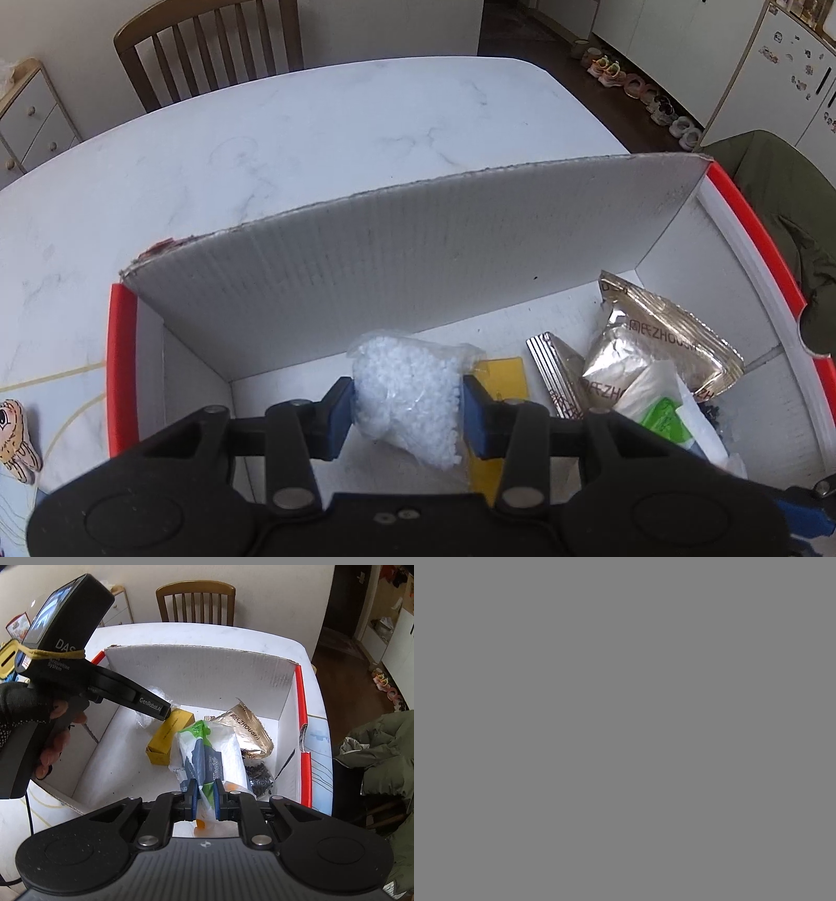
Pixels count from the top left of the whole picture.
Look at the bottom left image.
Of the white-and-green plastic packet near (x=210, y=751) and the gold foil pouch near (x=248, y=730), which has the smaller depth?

The white-and-green plastic packet

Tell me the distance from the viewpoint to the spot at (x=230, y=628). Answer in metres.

0.464 metres

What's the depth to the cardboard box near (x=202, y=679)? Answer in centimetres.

25.7 centimetres

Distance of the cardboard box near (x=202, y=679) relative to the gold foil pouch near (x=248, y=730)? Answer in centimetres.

10.0 centimetres

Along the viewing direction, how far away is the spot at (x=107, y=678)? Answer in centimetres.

11.6 centimetres

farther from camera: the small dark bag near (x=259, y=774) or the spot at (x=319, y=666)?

The spot at (x=319, y=666)

